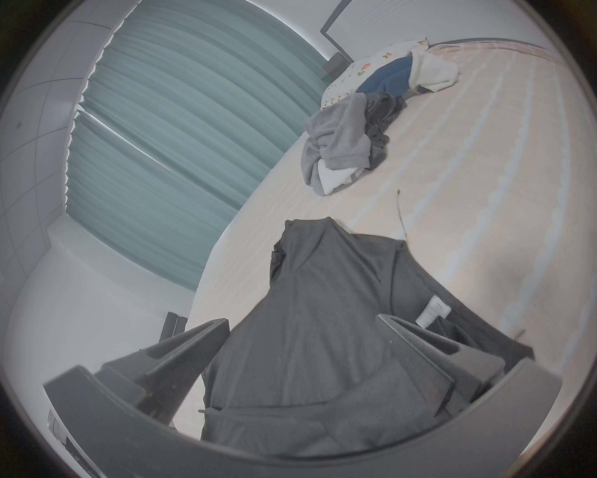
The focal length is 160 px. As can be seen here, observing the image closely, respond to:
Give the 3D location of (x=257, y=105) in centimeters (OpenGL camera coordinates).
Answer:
(-34.9, 114.6, -112.7)

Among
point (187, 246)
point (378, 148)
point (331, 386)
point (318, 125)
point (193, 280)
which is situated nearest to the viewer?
point (331, 386)

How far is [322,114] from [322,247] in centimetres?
29.6

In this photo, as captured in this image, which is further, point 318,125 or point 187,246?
point 187,246

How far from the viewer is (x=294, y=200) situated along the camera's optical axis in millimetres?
488

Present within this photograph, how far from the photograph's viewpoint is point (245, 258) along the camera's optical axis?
1.833 ft

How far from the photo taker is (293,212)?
448 millimetres

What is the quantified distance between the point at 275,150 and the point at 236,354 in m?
1.535

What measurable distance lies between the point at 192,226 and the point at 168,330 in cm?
143.8

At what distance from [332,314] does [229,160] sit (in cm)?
158.0

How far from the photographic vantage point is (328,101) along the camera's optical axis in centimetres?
84.3

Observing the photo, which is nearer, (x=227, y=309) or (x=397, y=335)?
(x=397, y=335)

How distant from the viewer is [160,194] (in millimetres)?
1368

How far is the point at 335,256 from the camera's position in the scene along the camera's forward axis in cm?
24.3

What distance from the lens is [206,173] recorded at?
4.506ft

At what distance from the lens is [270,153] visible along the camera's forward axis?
4.582 ft

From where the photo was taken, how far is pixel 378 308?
158 mm

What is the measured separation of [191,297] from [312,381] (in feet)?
9.006

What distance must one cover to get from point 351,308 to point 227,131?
1608 millimetres

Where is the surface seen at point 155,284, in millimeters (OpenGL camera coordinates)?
(-2077, -657, -1814)

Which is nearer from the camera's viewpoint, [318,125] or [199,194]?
[318,125]

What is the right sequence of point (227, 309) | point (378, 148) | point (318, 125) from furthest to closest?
1. point (227, 309)
2. point (318, 125)
3. point (378, 148)

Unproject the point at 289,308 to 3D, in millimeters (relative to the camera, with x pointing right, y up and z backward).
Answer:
(-15, -120, -264)
